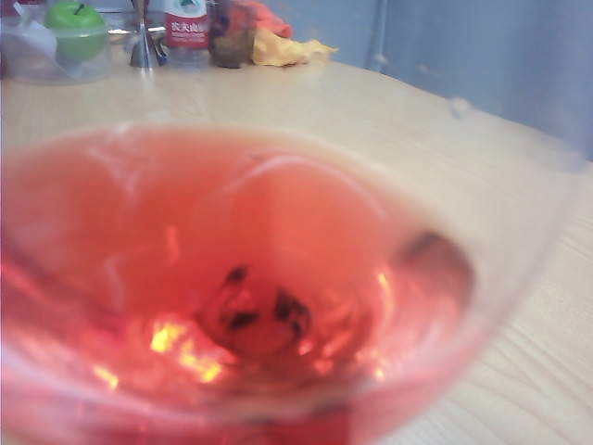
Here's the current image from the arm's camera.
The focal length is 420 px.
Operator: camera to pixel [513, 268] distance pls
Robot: Pixel [513, 268] sits about 293 millimeters away.
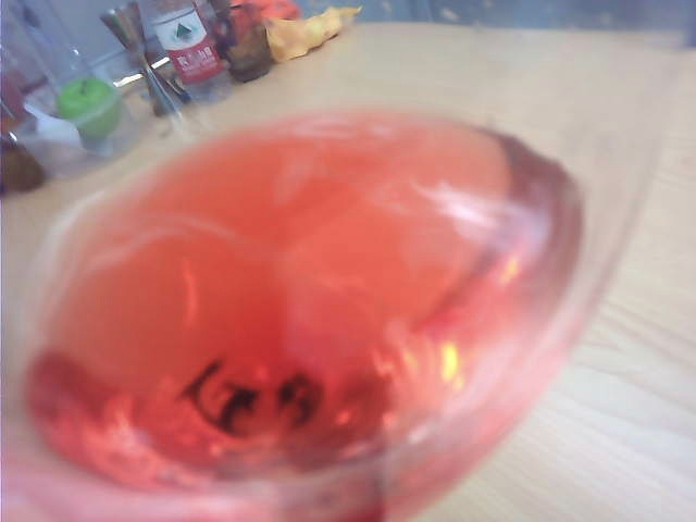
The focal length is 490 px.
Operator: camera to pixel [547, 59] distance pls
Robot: Pixel [547, 59] sits about 577 millimeters away.
